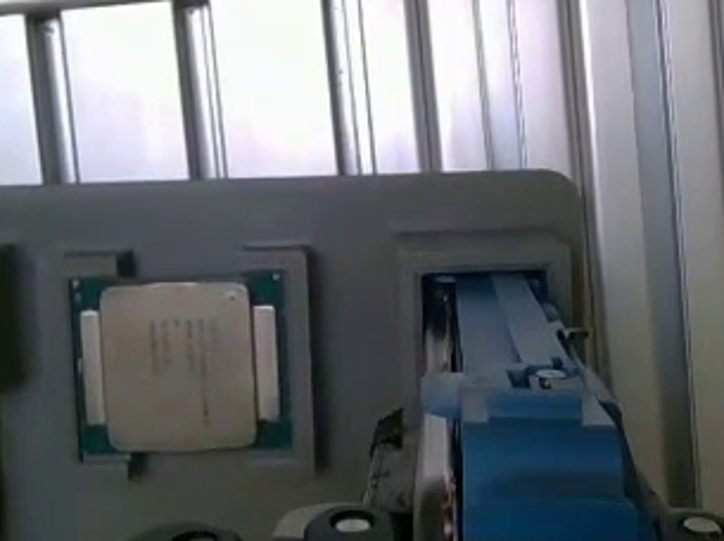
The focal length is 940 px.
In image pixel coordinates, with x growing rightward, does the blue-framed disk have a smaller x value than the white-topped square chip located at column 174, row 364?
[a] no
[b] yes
a
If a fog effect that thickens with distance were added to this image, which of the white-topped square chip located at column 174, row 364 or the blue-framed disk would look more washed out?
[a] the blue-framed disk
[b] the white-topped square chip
b
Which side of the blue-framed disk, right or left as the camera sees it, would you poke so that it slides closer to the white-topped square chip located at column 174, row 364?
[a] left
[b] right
b
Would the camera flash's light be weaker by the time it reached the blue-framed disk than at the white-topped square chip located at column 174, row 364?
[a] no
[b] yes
a
